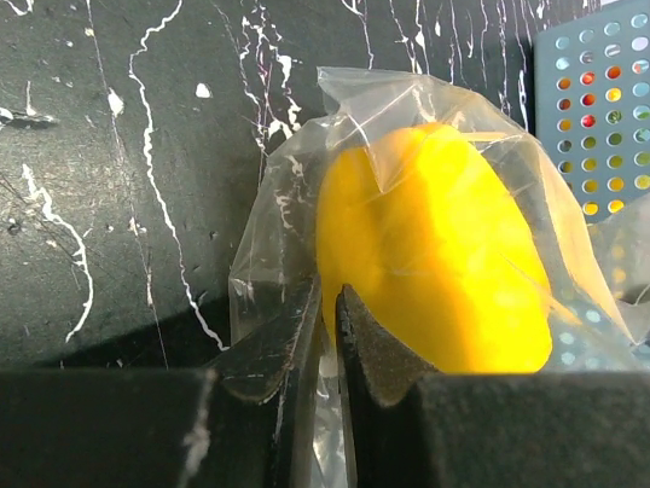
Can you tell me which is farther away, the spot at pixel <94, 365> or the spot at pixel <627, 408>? the spot at pixel <94, 365>
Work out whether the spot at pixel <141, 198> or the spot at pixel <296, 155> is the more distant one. the spot at pixel <296, 155>
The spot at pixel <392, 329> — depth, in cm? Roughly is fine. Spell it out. fourteen centimetres
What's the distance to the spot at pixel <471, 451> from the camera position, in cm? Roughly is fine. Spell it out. three centimetres
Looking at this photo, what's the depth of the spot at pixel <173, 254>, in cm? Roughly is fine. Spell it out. thirteen centimetres
